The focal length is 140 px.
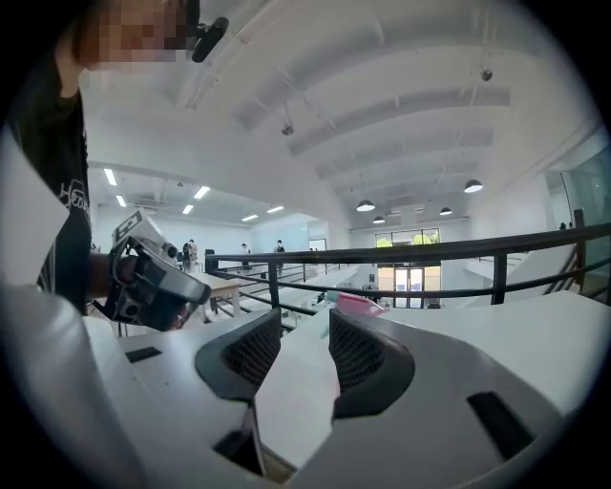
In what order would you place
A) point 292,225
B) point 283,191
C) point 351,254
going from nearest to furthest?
point 351,254
point 283,191
point 292,225

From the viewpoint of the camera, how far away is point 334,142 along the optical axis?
3603 mm

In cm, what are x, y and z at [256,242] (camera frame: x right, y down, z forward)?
(-246.6, -1.3, 693.7)

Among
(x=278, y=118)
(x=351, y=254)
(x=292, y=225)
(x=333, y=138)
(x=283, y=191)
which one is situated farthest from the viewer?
(x=292, y=225)

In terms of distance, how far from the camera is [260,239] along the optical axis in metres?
6.896

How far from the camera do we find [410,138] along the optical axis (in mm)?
2992

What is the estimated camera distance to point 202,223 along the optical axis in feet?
19.501

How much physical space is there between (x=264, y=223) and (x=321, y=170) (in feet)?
12.057

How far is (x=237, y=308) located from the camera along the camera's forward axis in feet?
4.279

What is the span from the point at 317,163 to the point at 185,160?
153.11 inches

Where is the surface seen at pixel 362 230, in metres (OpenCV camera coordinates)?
(2.806, -0.585, 6.893)

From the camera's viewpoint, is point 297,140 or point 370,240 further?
point 370,240

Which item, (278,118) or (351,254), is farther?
(278,118)

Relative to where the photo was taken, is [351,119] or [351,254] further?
[351,119]

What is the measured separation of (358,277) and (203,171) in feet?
23.809

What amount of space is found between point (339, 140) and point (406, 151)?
217.8 cm

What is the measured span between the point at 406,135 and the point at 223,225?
26.301 ft

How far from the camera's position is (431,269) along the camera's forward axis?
224.07 inches

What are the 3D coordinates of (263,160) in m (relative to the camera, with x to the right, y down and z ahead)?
(-1.134, -2.152, 3.429)

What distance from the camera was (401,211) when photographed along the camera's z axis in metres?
5.893

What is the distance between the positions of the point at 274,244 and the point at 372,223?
4877 mm

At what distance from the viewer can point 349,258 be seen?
847 millimetres

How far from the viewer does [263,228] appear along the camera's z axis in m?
6.908
